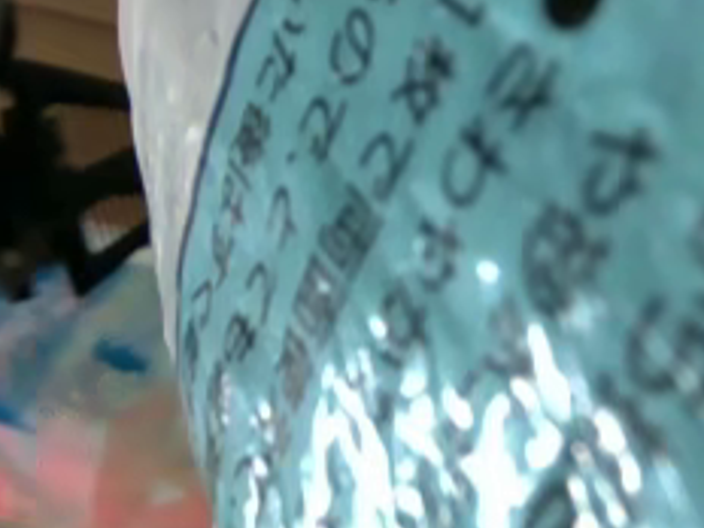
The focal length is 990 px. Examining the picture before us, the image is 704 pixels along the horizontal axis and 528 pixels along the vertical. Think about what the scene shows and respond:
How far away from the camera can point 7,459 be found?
1.126 meters

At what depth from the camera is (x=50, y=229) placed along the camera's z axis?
0.410 meters

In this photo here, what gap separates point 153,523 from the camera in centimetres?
118.2

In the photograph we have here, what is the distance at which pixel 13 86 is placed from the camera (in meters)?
0.409

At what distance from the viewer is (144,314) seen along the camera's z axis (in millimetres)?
1053
